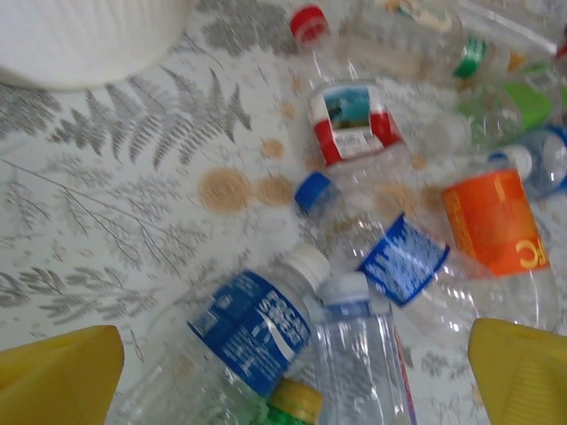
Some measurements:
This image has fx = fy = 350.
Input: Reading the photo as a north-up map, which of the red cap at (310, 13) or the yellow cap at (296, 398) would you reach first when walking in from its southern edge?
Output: The yellow cap
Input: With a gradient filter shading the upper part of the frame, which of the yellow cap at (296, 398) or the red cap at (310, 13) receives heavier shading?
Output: The red cap
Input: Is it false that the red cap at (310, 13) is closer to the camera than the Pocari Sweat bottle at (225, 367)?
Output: Yes
